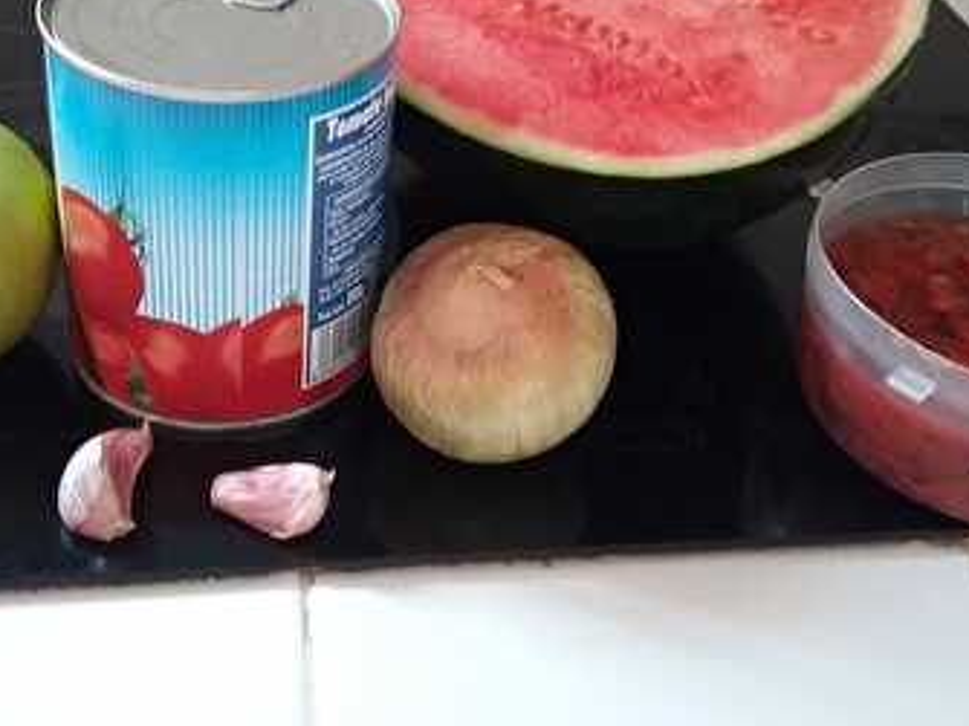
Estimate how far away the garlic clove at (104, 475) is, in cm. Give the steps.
Edges: (106, 430), (106, 542)
Real size ≈ 4.1 cm
Apparent size = 542 - 430 = 112 px
Focal length ≈ 1320 px
Distance = focal length * real size / apparent size = 1320 * 4.1 / 112 = 48.3 cm
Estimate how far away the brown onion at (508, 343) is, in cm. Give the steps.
Edges: (369, 343), (617, 343)
Real size ≈ 9.7 cm
Apparent size = 617 - 369 = 248 px
Distance = focal length * real size / apparent size = 1320 * 9.7 / 248 = 51.6 cm
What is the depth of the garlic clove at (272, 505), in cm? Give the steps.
Edges: (209, 501), (330, 501)
Real size ≈ 4.5 cm
Apparent size = 330 - 209 = 121 px
Distance = focal length * real size / apparent size = 1320 * 4.5 / 121 = 49.1 cm
